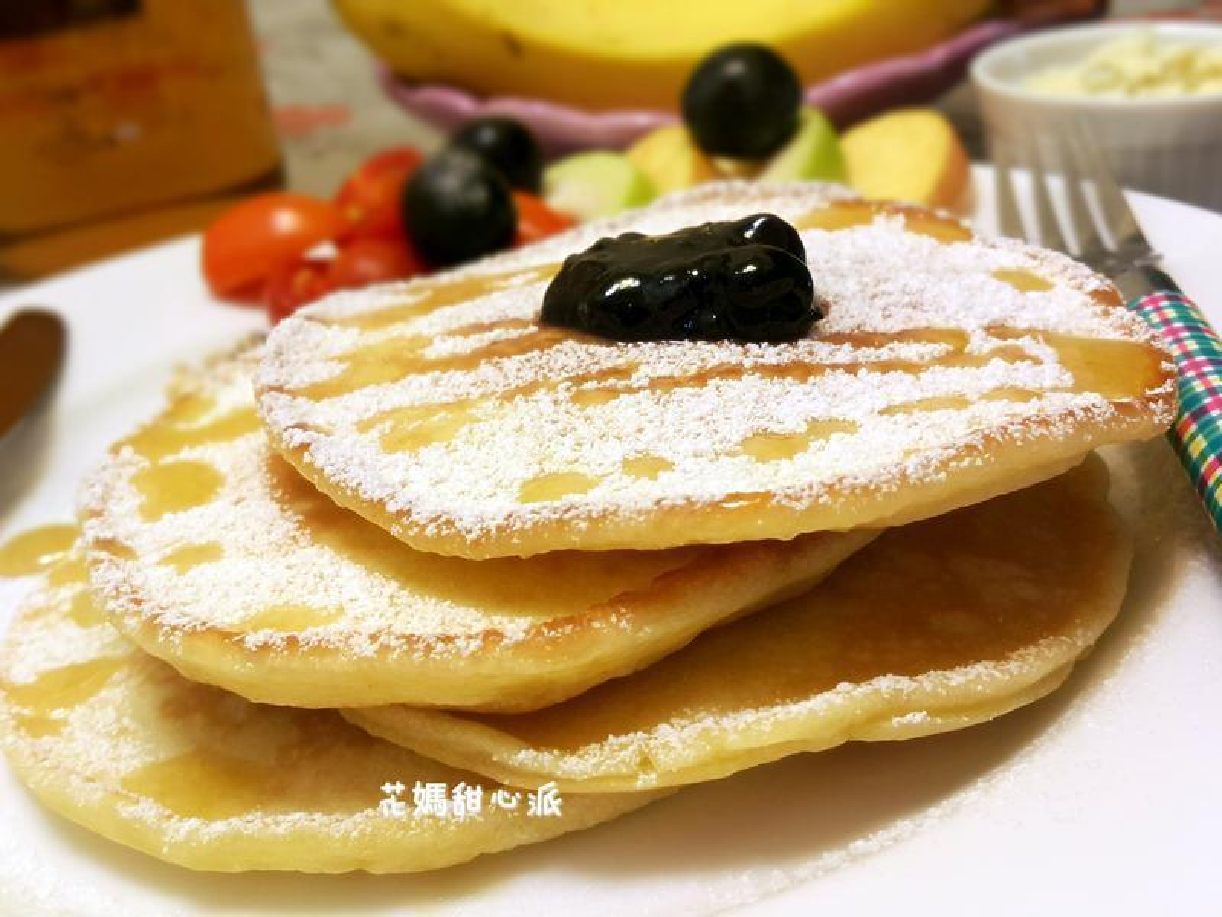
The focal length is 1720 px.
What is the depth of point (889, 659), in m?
0.192
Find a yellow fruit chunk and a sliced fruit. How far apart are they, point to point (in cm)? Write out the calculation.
Yellow fruit chunk: at (909, 159), depth ≈ 30.8 cm
Sliced fruit: at (265, 239), depth ≈ 31.7 cm
Gap in the image plane ≈ 11.8 cm
Depth gap = 31.7 − 30.8 = 0.9 cm
Distance = √(gap in the image plane² + depth gap²) = √(11.8² + 0.9²) = 11.8 cm
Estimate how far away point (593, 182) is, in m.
0.331
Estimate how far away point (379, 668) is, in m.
0.184
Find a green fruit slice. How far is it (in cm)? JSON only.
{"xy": [596, 185], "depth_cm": 33.0}
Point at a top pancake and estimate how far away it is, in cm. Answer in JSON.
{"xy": [715, 413], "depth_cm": 19.5}
